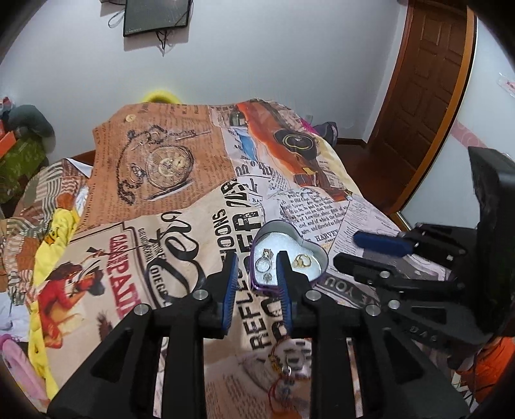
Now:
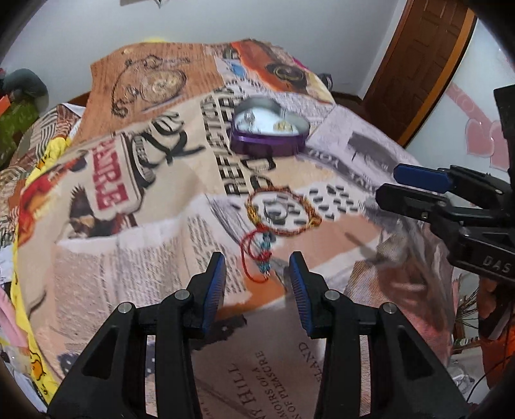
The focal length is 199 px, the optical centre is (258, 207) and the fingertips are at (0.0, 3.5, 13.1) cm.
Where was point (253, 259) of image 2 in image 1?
[277, 400]
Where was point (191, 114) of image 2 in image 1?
[204, 233]
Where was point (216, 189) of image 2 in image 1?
[243, 346]
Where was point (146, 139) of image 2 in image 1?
[162, 267]
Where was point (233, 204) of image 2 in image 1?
[259, 358]
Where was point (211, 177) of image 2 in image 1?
[237, 333]
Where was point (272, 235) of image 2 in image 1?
[291, 380]
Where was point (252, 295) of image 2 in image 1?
out of view
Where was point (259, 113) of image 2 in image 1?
[277, 243]
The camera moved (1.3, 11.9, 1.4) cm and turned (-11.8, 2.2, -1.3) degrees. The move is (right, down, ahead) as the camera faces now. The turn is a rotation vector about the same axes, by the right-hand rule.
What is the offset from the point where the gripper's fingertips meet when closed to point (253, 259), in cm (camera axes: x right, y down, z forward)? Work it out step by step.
Match in image 1: (277, 400)
Lens distortion: too large to triangulate
Depth by eye ~ 14.1 cm
Right of the camera = (x - centre x) * depth / focal length = (253 - 258) * 14.1 / 199 = -0.4 cm
Down from the camera = (y - centre y) * depth / focal length = (259 - 207) * 14.1 / 199 = 3.7 cm
Offset = (right, down, depth) - fingertips = (-0.4, 3.7, 14.1) - (0.0, 3.5, 13.1) = (-0.4, 0.2, 1.0) cm
Between the fingers? maybe
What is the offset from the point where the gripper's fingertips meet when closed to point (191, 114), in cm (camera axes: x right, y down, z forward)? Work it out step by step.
Match in image 1: (204, 233)
Lens distortion: too large to triangulate
Depth by eye ~ 25.4 cm
Right of the camera ~ -9.7 cm
Down from the camera ~ -13.5 cm
Offset = (right, down, depth) - fingertips = (-9.7, -13.5, 25.4) - (0.0, 3.5, 13.1) = (-9.7, -17.0, 12.3) cm
Between the fingers? no
